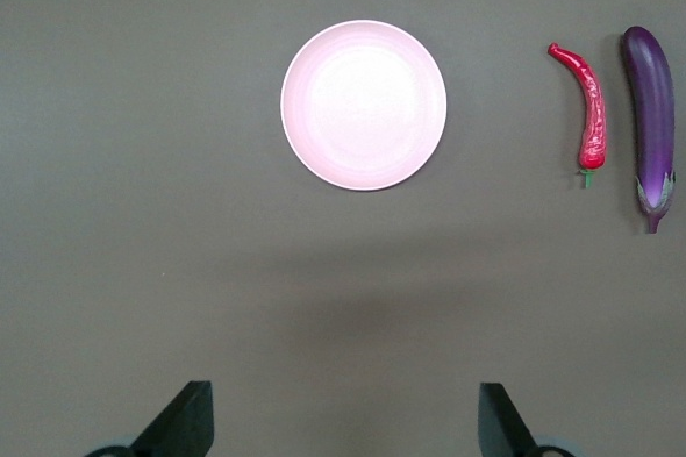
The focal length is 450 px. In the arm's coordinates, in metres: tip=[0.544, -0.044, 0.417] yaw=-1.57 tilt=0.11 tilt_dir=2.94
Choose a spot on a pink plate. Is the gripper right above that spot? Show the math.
Pink plate: pixel (363, 90)
Where the gripper would land: (374, 208)
Error right in the picture: about -0.011 m
Error up in the picture: about 0.145 m
Picture right, in the arm's axes = (cos(yaw), sin(yaw)) = (cos(-1.57), sin(-1.57)) = (0.001, -1.000)
Picture up, in the arm's axes = (-sin(yaw), cos(yaw)) = (1.000, 0.001)
Move = error right * picture right + error up * picture up = -0.011 * (0.001, -1.000) + 0.145 * (1.000, 0.001) = (0.145, 0.011) m
New position = tip + move = (0.544, -0.044) + (0.145, 0.011) = (0.689, -0.033) m
Length of the move = sqrt(0.145^2 + 0.011^2) = 0.145 m
Lined up (within 0.02 m)? 0.145 >= 0.02, so no
